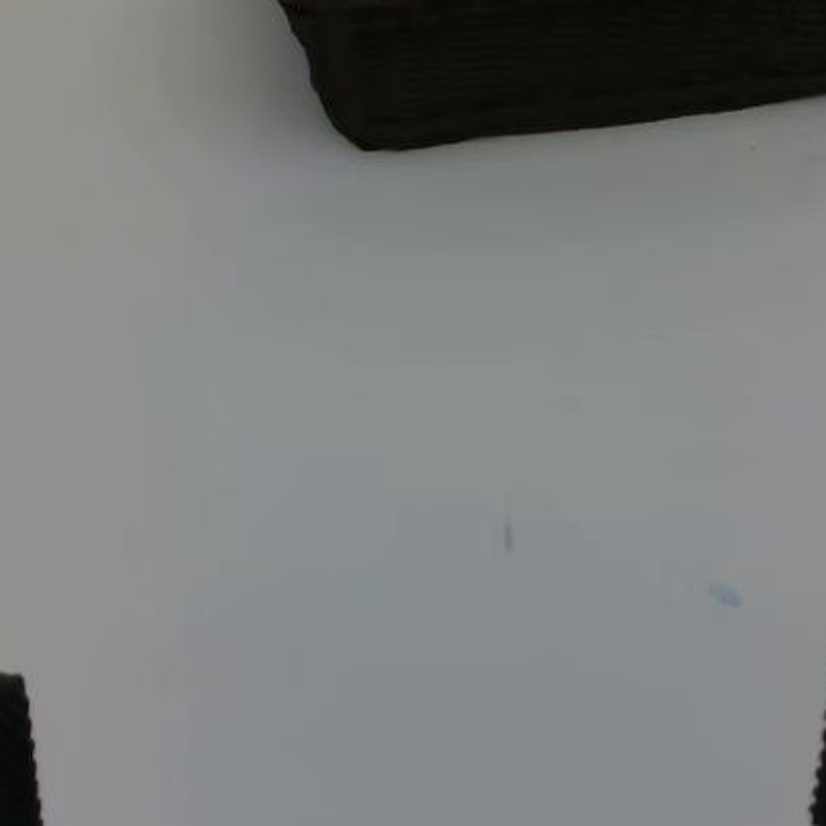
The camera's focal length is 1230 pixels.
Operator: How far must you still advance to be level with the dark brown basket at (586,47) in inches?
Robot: That'd be 14.5 inches.
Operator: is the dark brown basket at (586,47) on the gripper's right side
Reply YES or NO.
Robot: YES
